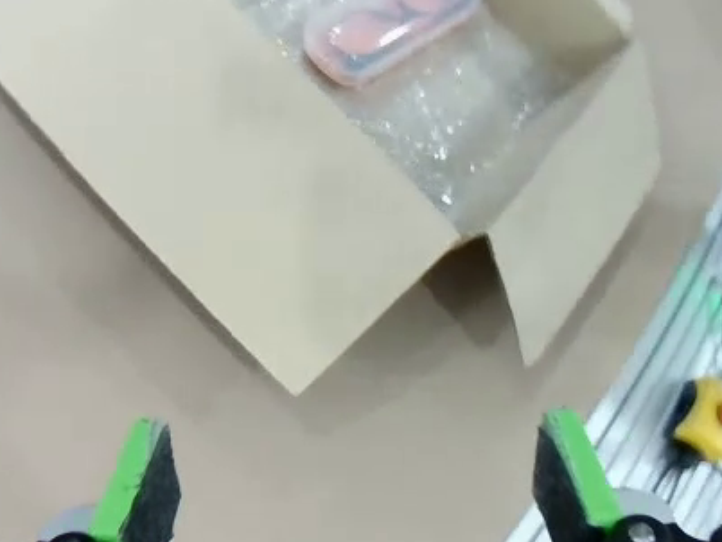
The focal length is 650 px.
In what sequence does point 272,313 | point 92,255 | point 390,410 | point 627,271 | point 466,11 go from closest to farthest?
point 272,313
point 92,255
point 390,410
point 466,11
point 627,271

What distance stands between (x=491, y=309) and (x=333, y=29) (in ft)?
0.795

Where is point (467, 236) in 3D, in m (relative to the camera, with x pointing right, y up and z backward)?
(0.061, 0.020, -0.367)

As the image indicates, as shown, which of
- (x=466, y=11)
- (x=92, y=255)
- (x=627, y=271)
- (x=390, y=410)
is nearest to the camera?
(x=92, y=255)

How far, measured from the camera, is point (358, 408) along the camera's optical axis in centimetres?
42.3

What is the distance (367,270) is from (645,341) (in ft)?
1.661

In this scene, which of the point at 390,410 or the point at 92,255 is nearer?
the point at 92,255

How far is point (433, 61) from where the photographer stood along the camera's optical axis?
0.501 meters

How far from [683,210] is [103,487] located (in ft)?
1.831

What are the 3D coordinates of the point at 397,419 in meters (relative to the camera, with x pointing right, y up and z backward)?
(0.025, -0.100, -0.432)

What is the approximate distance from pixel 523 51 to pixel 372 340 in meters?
0.289

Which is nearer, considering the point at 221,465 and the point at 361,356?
the point at 221,465

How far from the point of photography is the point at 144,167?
342 mm

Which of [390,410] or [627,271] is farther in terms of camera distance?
[627,271]

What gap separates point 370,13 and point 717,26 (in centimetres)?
50.7

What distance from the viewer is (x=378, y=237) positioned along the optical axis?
35.5 cm

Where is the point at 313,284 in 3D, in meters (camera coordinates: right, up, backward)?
(-0.026, -0.007, -0.353)

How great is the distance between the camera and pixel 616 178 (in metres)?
0.466

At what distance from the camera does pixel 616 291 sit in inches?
20.84

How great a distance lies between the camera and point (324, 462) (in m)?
0.406

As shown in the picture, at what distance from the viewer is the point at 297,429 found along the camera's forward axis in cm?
40.6

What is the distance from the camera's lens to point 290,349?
1.159 ft

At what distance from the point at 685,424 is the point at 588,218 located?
386 millimetres
